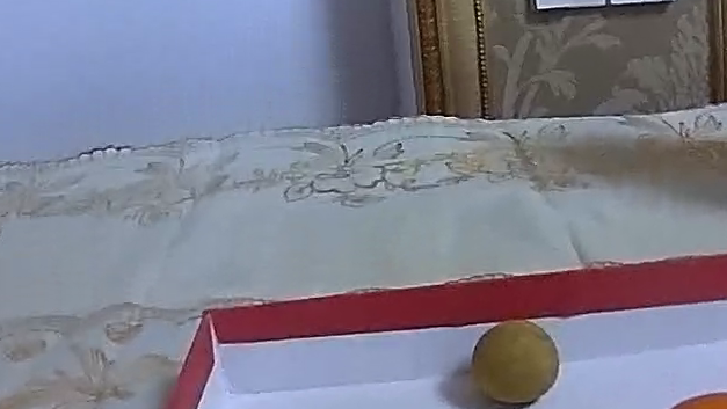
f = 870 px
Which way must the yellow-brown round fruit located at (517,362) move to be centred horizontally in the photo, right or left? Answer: left
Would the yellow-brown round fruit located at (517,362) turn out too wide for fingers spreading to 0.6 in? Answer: yes
